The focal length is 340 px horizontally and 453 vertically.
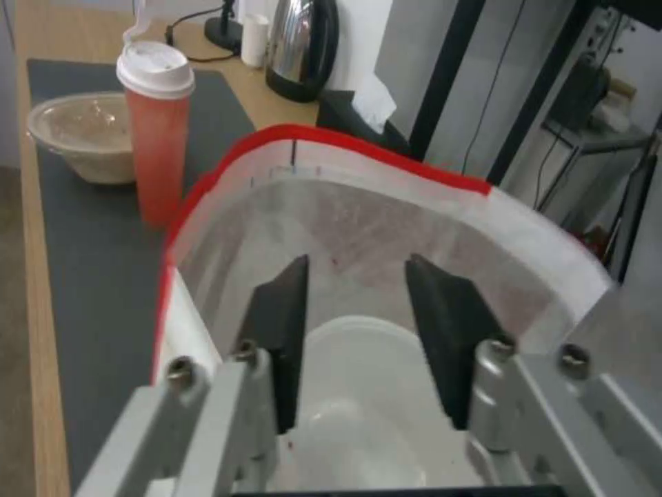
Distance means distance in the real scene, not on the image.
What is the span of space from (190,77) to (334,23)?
19.37 inches

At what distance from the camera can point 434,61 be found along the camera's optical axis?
88.2cm

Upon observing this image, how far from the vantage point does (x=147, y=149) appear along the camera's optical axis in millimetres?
448

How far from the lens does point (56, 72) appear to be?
66.2 cm

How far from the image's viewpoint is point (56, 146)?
18.14 inches

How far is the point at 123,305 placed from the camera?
1.401 feet

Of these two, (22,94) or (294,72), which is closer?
(22,94)

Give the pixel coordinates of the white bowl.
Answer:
(352, 407)

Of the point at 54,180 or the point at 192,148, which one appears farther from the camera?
the point at 192,148

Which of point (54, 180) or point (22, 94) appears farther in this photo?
point (22, 94)

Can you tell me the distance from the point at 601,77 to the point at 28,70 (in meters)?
1.86

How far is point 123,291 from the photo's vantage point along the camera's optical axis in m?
0.44

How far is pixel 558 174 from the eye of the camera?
1.55m

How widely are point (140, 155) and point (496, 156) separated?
1.26m

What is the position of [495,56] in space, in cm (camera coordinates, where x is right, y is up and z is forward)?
(49.3, 44.0, 101.0)

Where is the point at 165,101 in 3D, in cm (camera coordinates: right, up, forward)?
(-21.0, 14.0, 41.9)

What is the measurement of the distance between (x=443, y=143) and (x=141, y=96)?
94.2cm

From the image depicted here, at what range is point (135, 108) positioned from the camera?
0.42 metres
